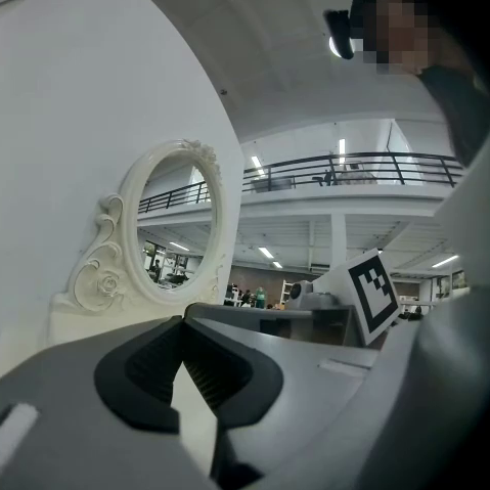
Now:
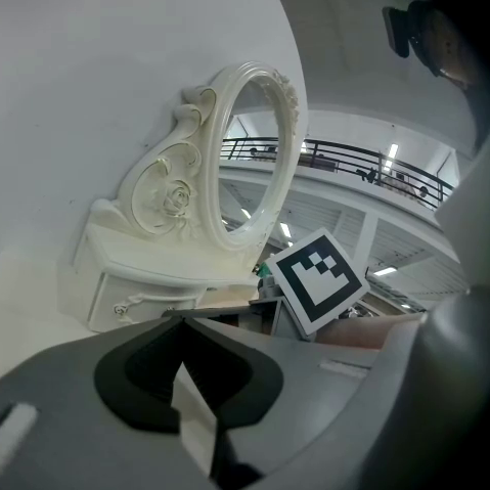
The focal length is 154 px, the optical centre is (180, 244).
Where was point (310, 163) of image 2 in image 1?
[268, 187]
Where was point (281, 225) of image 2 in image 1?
[260, 249]
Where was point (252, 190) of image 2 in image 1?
hidden
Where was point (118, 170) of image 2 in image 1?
[65, 272]
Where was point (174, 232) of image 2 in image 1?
[115, 305]
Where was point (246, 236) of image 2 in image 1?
[193, 288]
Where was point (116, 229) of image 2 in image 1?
[70, 312]
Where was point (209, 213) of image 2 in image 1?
[141, 285]
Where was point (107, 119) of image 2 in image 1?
[51, 241]
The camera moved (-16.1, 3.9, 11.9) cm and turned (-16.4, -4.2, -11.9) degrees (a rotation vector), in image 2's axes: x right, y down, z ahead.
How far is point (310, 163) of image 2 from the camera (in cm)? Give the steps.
Same point in image 1: (268, 187)
Lens distortion: too large to triangulate
Estimated depth ≈ 233.4 cm
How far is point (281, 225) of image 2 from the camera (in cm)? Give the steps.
Same point in image 1: (260, 249)
Lens distortion: too large to triangulate
Estimated depth ≈ 442.0 cm
